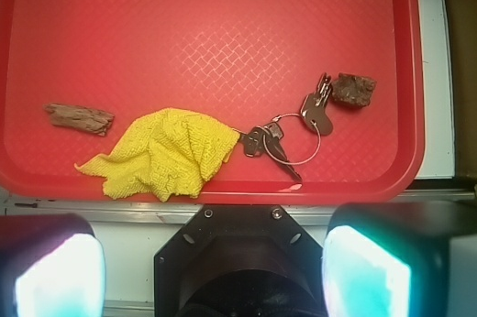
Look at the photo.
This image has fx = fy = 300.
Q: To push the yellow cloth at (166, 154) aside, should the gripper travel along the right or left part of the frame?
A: Left
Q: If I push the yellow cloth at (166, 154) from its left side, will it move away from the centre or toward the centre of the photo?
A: Toward the centre
